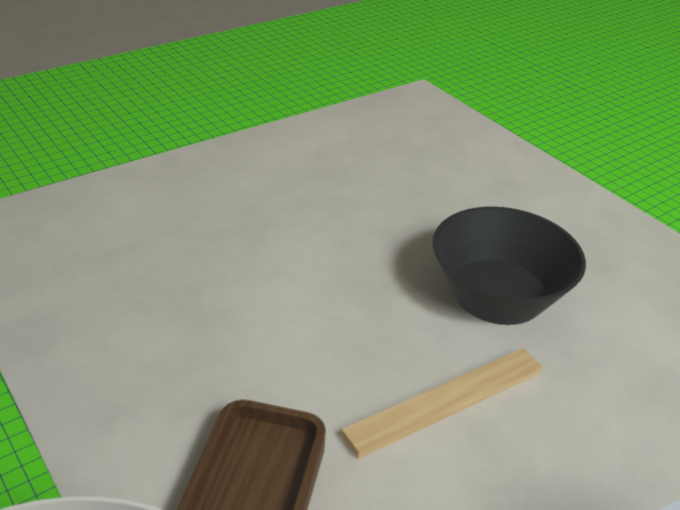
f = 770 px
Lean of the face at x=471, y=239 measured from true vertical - 26 degrees
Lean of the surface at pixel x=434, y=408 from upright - 90 degrees
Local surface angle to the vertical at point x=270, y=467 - 90 degrees
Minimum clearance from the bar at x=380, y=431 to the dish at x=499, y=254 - 1.7 centimetres
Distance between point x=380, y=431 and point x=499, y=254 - 14.7 centimetres
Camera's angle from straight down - 52 degrees
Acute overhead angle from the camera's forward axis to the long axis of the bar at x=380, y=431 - 57 degrees
